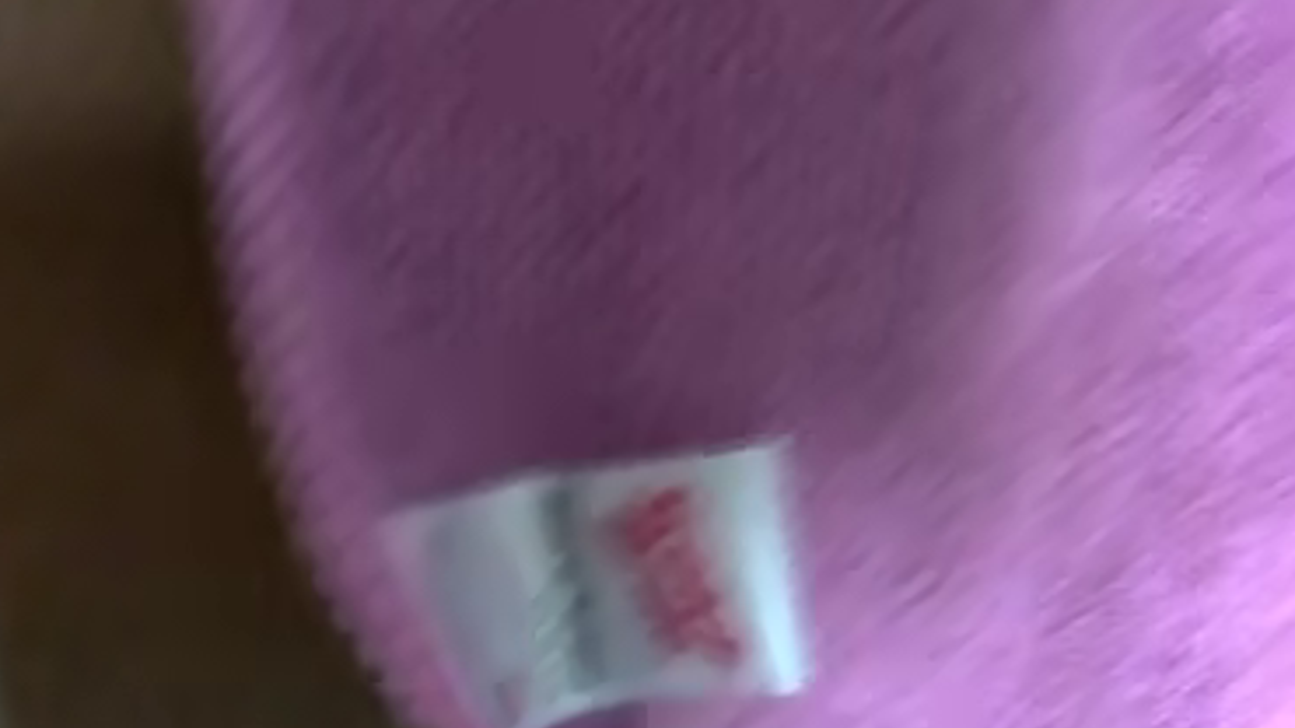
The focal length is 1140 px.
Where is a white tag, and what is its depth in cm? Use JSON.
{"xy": [603, 575], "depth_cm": 10.8}
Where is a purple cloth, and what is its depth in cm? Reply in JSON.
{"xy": [1146, 211], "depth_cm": 11.4}
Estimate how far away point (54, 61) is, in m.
0.08
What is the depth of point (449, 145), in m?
0.10
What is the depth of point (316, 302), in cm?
9.5
